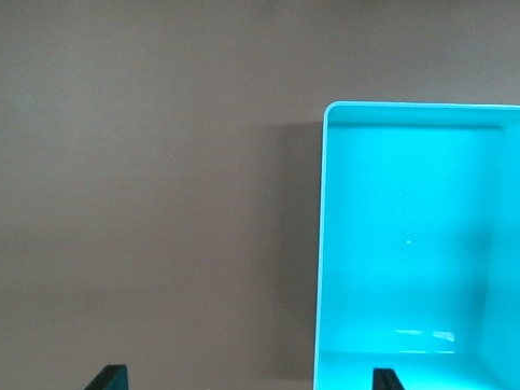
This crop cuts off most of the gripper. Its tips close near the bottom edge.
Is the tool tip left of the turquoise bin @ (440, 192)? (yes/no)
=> Yes
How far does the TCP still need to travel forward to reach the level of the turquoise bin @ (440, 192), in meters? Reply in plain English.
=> Depth-wise, along the approach, the turquoise bin @ (440, 192) lies in front of the fingers by 0.357 meters.
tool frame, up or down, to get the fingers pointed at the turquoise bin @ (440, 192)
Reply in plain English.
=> For pointing at the turquoise bin @ (440, 192), the required vertical shift in the gripper's own frame is up.
